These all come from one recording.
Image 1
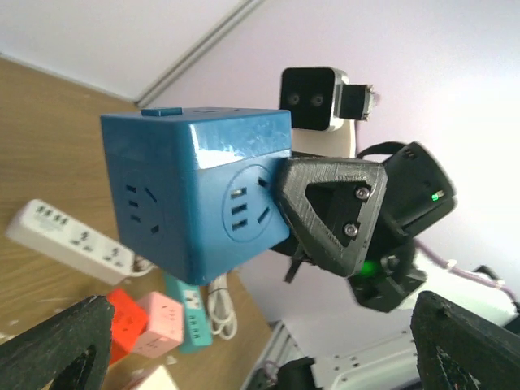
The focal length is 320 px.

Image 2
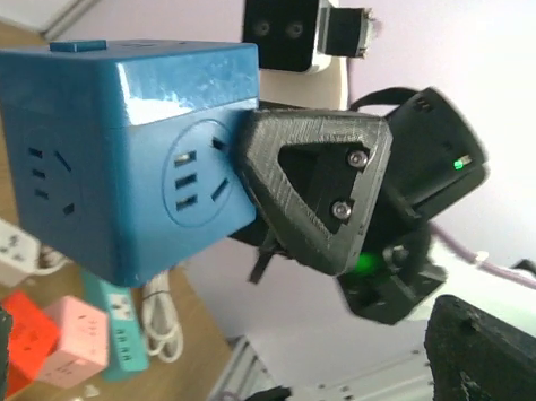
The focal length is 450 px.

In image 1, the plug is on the left.
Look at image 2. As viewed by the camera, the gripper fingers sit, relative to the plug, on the right.
